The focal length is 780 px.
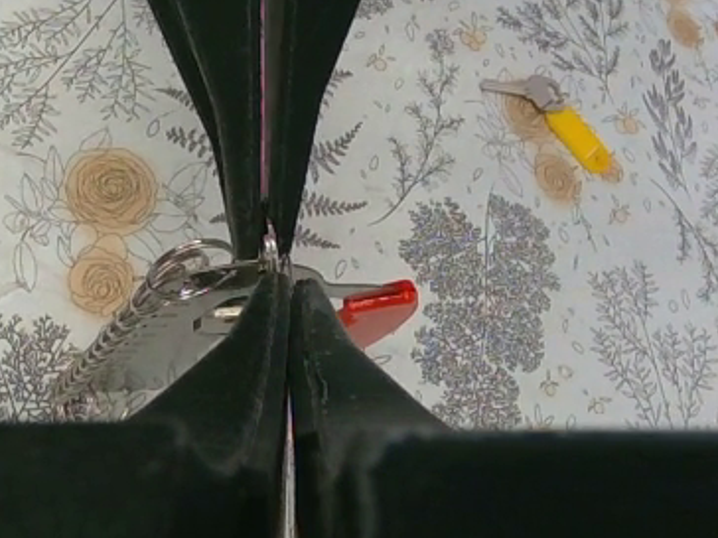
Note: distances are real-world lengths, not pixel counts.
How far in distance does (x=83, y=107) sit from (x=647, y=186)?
312 millimetres

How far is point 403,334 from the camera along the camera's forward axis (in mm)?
356

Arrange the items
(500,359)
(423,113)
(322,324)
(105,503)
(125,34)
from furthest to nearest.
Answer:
(423,113) → (500,359) → (125,34) → (322,324) → (105,503)

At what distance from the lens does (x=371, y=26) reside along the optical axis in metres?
0.40

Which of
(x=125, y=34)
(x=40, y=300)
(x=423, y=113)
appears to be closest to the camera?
(x=40, y=300)

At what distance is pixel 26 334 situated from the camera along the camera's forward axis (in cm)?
28.8

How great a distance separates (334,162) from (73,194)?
0.12 meters

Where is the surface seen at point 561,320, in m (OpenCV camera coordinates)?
(0.100, 0.025, 0.396)

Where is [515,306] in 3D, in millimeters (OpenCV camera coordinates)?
(76, 18, 387)

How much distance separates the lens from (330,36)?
0.14m

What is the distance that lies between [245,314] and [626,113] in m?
0.40

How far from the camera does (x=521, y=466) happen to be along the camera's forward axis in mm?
35

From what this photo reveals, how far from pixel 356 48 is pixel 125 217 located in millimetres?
155

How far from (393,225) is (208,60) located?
24.0 centimetres

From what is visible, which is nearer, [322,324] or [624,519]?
[624,519]

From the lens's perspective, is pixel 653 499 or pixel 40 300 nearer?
pixel 653 499

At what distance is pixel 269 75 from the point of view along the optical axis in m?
0.15

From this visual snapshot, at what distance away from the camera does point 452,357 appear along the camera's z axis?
0.36 m

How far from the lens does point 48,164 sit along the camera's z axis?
31.0cm

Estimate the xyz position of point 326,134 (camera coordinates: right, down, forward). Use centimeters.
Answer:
(-1.6, -6.5, 37.1)

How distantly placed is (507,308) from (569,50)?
17.5 centimetres

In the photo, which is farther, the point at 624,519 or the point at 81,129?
the point at 81,129

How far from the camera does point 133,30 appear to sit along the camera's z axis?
34.4cm
